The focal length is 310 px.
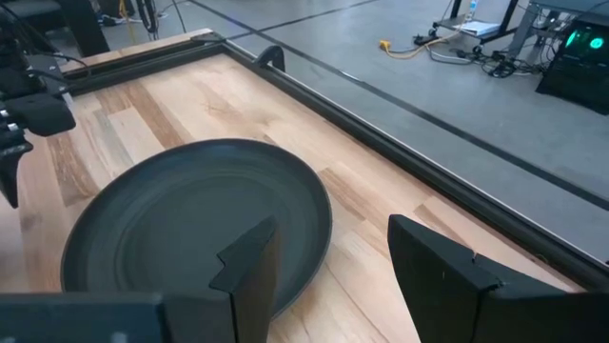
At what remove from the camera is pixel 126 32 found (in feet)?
10.413

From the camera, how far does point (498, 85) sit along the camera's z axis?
2402mm

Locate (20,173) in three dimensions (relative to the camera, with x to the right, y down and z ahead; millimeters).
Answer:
(-374, 0, 401)

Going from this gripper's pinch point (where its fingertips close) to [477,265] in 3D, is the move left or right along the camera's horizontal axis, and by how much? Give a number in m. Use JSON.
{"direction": "right", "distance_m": 0.027}

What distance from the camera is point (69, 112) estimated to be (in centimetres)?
31.4

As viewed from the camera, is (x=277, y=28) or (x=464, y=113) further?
(x=277, y=28)

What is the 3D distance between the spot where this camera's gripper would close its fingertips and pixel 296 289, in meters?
0.178

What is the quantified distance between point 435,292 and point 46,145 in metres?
0.559

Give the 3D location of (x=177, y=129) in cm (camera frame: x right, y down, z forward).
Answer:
(-19.6, -6.8, 47.2)

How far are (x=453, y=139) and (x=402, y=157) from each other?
1.720 metres

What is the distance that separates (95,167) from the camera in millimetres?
410

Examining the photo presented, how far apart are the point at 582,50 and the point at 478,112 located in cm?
78.5

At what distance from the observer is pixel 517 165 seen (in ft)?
5.632

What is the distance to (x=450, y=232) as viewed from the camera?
0.326 meters

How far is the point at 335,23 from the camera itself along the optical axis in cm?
347.7

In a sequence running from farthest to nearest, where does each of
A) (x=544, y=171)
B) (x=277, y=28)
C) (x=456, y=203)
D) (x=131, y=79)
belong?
(x=277, y=28)
(x=544, y=171)
(x=131, y=79)
(x=456, y=203)

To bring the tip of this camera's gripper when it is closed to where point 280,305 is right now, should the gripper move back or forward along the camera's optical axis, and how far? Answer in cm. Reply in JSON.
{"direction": "forward", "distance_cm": 14.9}

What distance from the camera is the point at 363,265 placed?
0.982ft

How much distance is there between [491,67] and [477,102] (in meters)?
0.644

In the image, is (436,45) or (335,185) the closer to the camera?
(335,185)

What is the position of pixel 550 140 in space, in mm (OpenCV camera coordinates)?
(1503, -204, 1877)

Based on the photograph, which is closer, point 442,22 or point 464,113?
point 464,113

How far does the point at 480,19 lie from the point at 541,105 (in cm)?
136.1

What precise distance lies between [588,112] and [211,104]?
2.617m

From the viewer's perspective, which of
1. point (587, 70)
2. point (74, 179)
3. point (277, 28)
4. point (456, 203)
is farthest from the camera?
point (277, 28)

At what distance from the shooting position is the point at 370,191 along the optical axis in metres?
0.371

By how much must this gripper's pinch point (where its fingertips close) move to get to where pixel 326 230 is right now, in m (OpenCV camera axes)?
(0.010, 0.036, 0.189)
